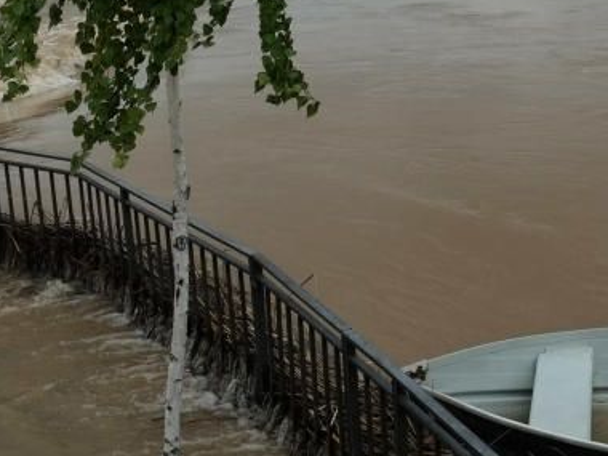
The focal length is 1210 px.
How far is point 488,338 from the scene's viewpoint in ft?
32.0

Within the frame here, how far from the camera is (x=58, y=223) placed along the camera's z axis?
9.03 meters

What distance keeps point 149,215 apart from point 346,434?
2.13m

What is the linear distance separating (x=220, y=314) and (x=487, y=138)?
327 inches

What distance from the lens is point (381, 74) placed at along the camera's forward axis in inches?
725

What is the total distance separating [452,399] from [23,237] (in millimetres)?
3903

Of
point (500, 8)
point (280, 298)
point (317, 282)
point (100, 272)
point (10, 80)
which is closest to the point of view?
point (10, 80)

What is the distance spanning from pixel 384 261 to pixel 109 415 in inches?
182

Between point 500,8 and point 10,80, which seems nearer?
point 10,80

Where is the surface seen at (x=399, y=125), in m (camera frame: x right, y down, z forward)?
(1.24, -1.34, 15.64)

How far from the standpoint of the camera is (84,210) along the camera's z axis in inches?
344

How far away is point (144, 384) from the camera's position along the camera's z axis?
749 cm

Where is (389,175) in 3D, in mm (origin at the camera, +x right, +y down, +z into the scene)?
(981, -607, 13762)

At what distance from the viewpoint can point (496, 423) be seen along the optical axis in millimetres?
6587

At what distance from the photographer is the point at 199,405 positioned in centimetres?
718

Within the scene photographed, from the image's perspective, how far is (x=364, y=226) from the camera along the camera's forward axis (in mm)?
12239

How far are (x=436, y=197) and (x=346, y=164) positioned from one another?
63.7 inches

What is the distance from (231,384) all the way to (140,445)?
673 millimetres

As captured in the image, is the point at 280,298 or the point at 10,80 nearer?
the point at 10,80

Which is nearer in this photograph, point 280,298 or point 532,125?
point 280,298

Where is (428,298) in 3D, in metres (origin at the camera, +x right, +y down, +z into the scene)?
(1.08, 0.61, 10.48)

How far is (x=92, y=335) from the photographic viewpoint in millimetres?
8214

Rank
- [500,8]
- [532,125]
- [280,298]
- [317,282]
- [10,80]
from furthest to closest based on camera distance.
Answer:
[500,8] > [532,125] > [317,282] > [280,298] > [10,80]
